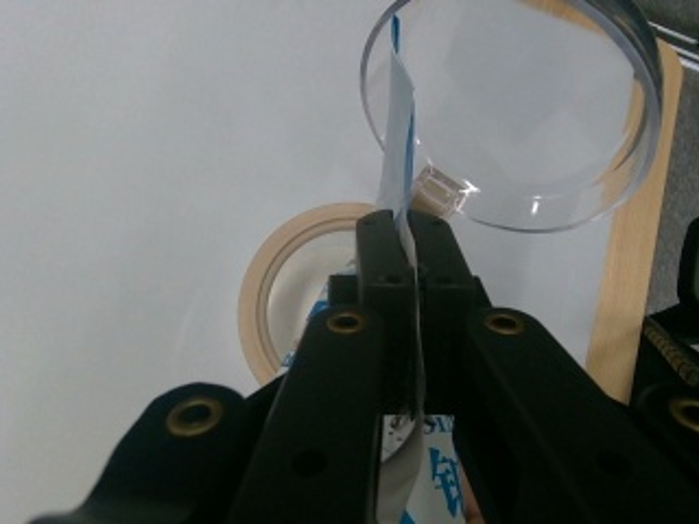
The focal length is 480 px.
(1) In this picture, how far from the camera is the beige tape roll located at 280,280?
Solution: The beige tape roll located at 280,280 sits about 0.170 meters away.
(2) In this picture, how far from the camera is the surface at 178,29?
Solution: The surface at 178,29 sits about 0.281 meters away.
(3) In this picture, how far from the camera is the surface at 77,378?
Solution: The surface at 77,378 sits about 0.235 meters away.
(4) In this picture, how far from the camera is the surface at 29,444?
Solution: The surface at 29,444 sits about 0.226 meters away.
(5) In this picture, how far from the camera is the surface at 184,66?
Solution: The surface at 184,66 sits about 0.276 meters away.
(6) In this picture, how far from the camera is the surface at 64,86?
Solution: The surface at 64,86 sits about 0.265 meters away.
